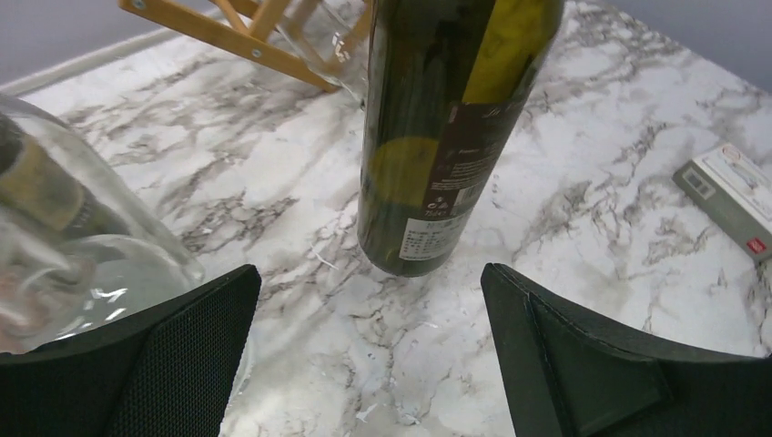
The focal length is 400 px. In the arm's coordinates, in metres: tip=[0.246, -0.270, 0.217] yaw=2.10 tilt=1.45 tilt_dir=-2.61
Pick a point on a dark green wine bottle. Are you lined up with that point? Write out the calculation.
Dark green wine bottle: at (44, 195)
Spot straight below the gripper: (372, 382)
Error right in the picture ≈ -0.166 m
Error up in the picture ≈ 0.054 m
Picture right, in the arm's axes = (cos(yaw), sin(yaw)) = (cos(2.10), sin(2.10)) = (-0.505, 0.863)
Picture up, in the arm's axes = (-sin(yaw), cos(yaw)) = (-0.863, -0.505)
Move = error right × picture right + error up × picture up = -0.166 × (-0.505, 0.863) + 0.054 × (-0.863, -0.505) = (0.037, -0.171) m
Goal = tip + move = (0.246, -0.270) + (0.037, -0.171) = (0.283, -0.441) m
Distance to move = √(0.037² + (-0.171)²) = 0.175 m
Lined up (within 0.02 m)? 0.175 ≥ 0.02, so no
